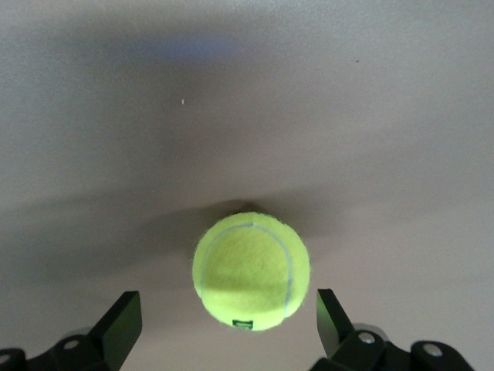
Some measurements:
1. gripper has to go left to reach the ball?
no
2. How far is the ball from where the picture was taken? Spell it out.
fourteen centimetres
3. On the wrist camera, does the arm need to shift up or down to be pointed dead at the ball?
up
